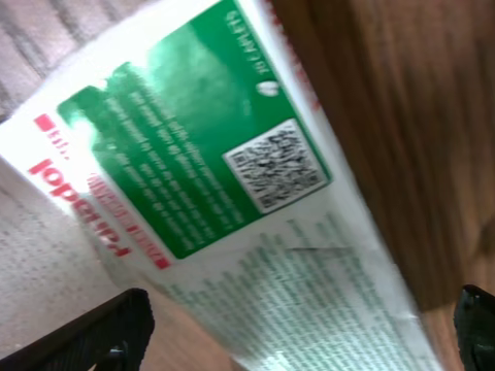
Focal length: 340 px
The TCP reaches the box near <200, 155> after a tool-frame translation of 1.6 centimeters to the left, 5.1 centimeters up and 1.5 centimeters back.
